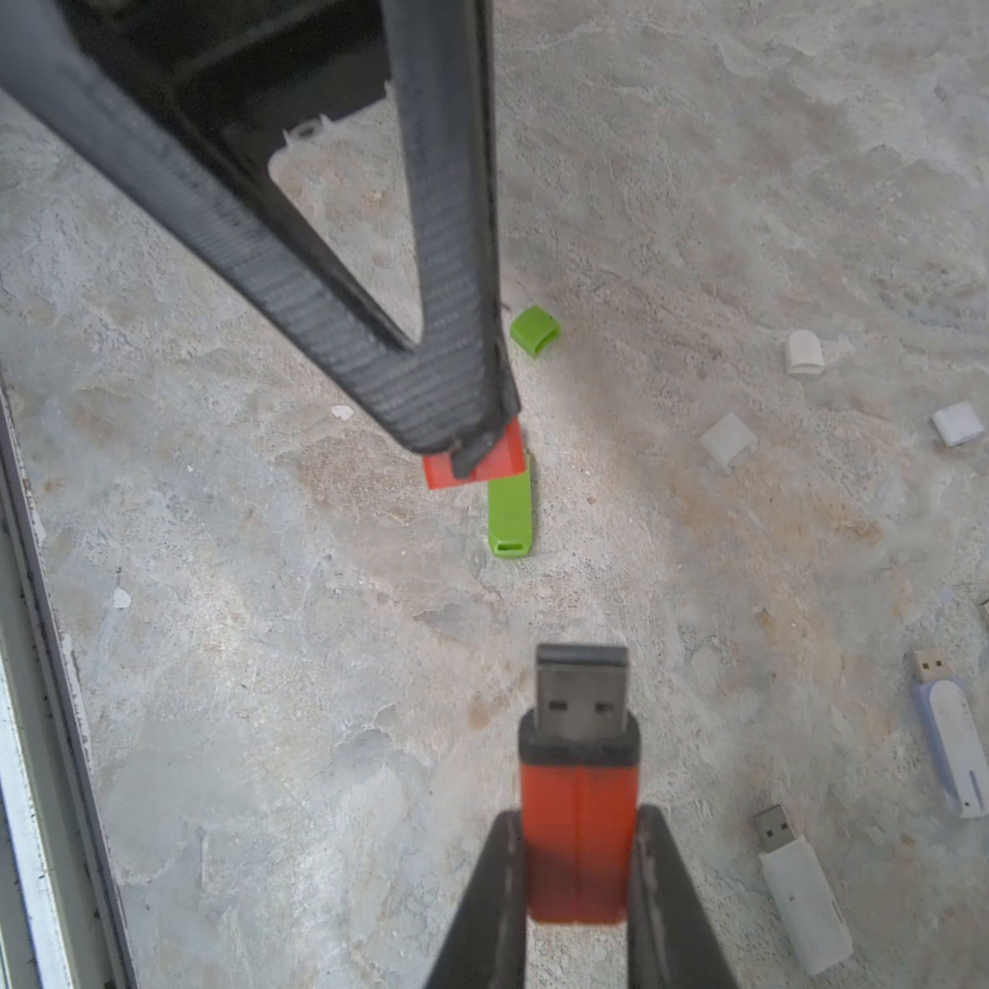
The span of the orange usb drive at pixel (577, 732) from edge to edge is 0.016 metres.
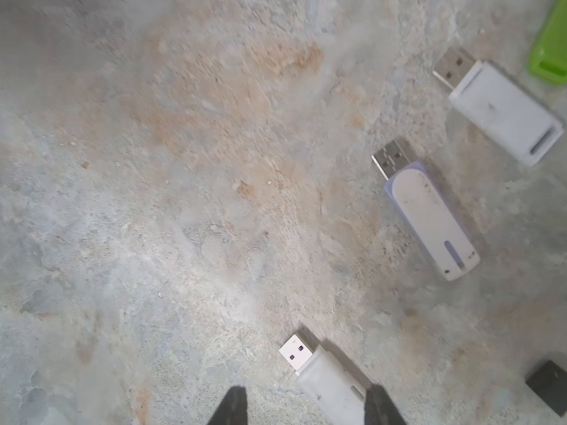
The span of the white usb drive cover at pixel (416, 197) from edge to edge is 0.017 metres.
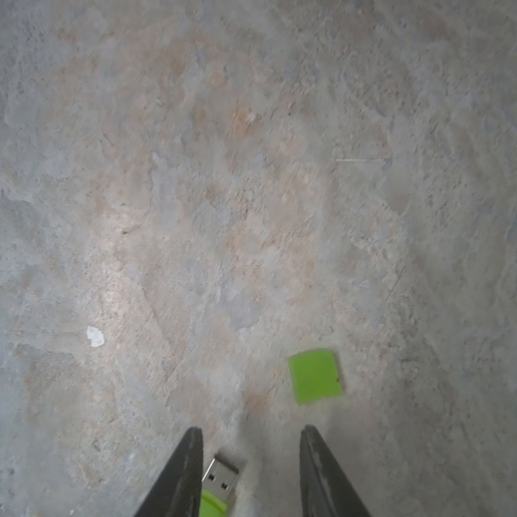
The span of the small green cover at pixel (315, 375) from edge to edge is 0.020 metres.
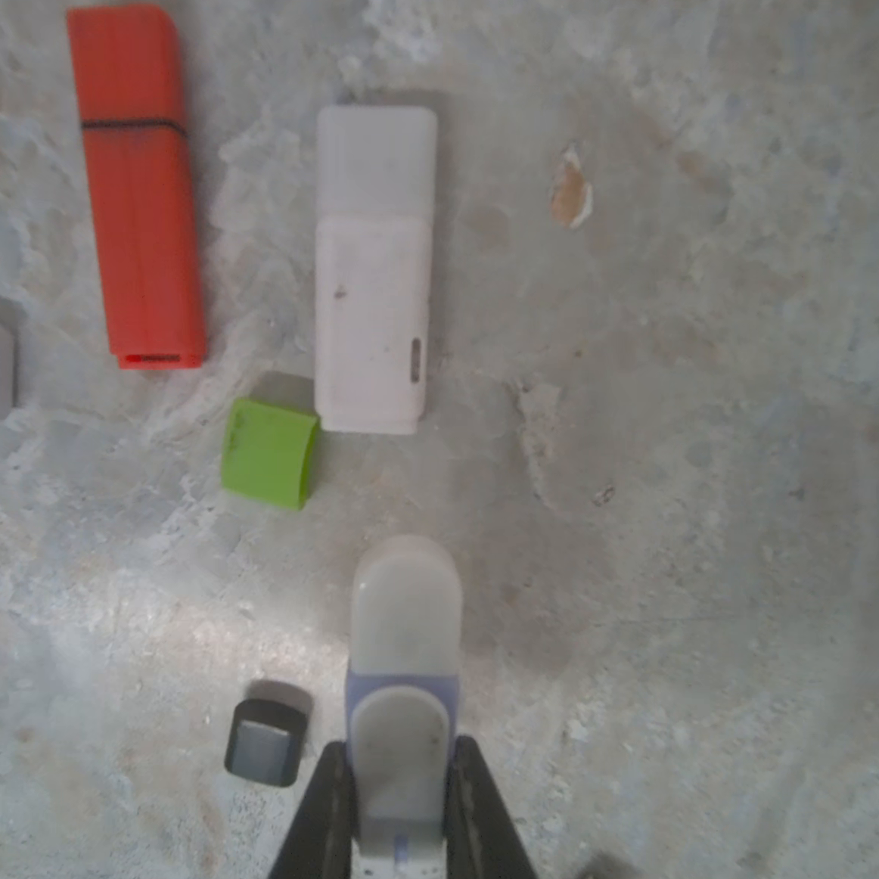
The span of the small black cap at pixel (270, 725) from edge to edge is 0.017 metres.
